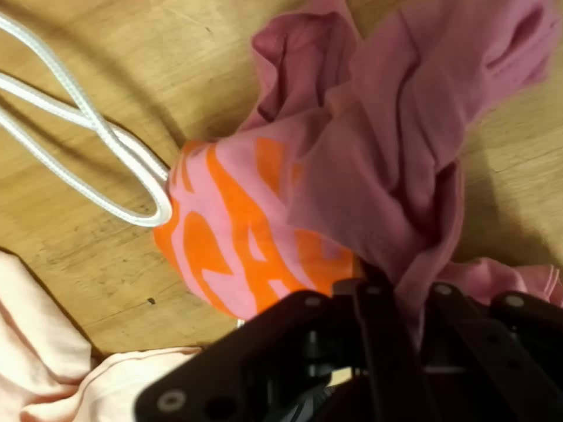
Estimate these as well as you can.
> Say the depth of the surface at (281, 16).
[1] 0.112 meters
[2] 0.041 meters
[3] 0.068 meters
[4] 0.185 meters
[4]
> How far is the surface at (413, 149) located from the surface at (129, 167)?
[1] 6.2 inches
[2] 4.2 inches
[1]
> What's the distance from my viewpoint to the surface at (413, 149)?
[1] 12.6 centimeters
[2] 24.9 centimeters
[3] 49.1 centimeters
[1]
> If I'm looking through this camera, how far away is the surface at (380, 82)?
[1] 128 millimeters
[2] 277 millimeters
[1]
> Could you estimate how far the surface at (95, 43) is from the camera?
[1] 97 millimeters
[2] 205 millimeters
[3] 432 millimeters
[2]
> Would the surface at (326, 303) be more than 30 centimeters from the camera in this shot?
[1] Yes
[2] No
[2]
